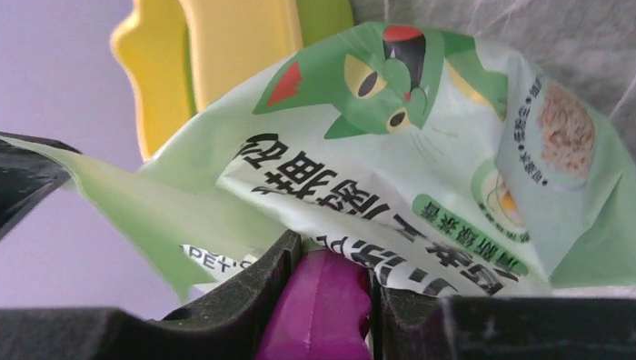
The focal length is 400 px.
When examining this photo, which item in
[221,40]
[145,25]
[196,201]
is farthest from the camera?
[145,25]

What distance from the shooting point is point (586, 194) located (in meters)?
0.156

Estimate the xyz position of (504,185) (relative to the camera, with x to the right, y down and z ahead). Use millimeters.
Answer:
(73, 2, 148)

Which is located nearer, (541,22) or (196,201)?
(196,201)

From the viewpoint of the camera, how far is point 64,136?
2.181ft

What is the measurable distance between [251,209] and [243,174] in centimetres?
1.7

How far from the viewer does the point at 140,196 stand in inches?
6.45

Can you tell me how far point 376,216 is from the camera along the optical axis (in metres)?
0.148

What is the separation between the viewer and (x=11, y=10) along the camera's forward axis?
60.7cm

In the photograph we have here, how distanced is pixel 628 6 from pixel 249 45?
0.215 meters

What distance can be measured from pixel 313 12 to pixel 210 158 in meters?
0.164

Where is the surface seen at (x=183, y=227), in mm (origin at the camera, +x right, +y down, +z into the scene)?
(-53, 19, 163)

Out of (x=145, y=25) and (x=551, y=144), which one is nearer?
(x=551, y=144)

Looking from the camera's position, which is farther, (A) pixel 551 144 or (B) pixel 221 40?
(B) pixel 221 40

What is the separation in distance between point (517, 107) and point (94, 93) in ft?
2.288

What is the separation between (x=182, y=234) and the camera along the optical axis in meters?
0.162

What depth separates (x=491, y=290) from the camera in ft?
0.388

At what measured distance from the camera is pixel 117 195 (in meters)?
0.162

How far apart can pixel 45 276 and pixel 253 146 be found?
0.675 meters

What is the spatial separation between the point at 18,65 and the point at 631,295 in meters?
0.776

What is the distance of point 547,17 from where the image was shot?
0.210 metres

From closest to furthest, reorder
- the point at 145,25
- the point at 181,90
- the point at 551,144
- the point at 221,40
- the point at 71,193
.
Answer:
the point at 551,144 → the point at 221,40 → the point at 145,25 → the point at 181,90 → the point at 71,193

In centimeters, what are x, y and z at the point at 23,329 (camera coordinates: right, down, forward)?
(-2.6, 1.3, 3.6)
